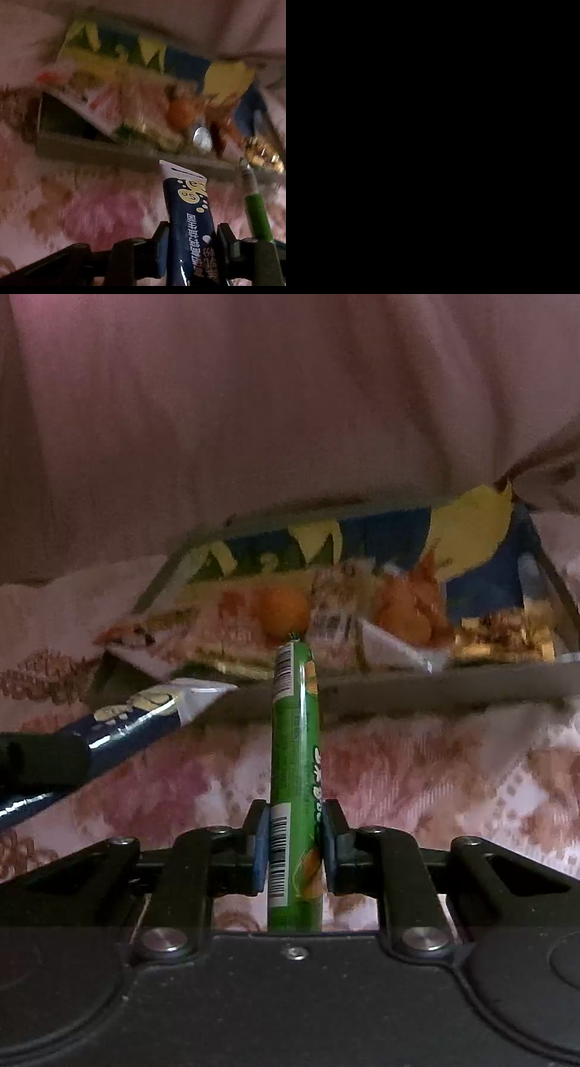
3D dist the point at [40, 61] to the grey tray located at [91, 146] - 14.6 cm.
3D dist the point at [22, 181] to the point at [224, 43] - 48.7 cm.
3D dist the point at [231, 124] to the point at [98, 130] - 17.6 cm.
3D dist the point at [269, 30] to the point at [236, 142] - 34.0 cm.
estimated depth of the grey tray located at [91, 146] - 25.3 cm.
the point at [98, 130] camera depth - 26.4 cm.
